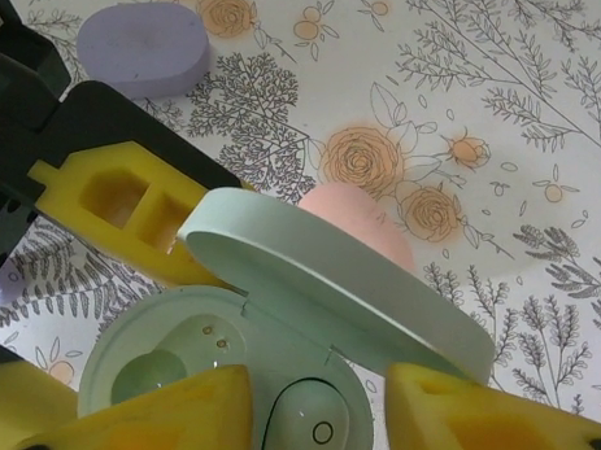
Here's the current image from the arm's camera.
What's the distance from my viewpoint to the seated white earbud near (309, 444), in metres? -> Close to 0.097 m.
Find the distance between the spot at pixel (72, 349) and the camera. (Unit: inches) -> It's roughly 8.9 in from the lens.
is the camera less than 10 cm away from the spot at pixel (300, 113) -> Nope.
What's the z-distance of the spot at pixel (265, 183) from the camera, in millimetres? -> 244 mm, roughly.
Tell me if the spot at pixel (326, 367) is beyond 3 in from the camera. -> Yep.
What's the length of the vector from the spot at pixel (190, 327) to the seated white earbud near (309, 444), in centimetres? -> About 3.1 cm apart.
